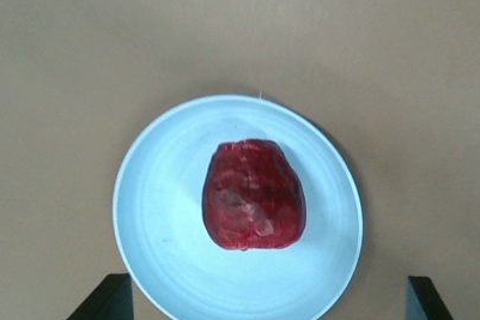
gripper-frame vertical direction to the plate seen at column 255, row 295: Down.
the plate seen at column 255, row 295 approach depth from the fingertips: 8.2 inches.
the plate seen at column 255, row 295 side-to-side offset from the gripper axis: Left: 1.0 inches.
